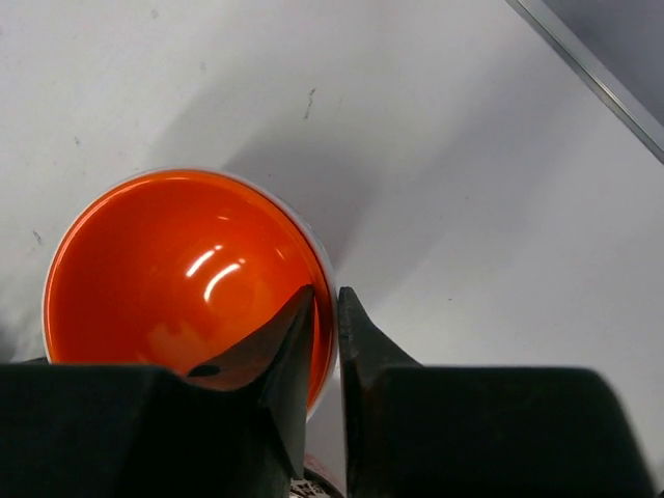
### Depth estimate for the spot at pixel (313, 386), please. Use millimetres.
145 mm

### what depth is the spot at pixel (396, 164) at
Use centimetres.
24.0 cm

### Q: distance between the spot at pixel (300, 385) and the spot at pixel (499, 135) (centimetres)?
19.7 cm

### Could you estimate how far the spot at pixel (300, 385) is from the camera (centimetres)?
10.8 cm

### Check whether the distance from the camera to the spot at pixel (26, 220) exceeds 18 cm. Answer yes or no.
Yes

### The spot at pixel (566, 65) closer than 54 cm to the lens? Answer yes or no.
Yes

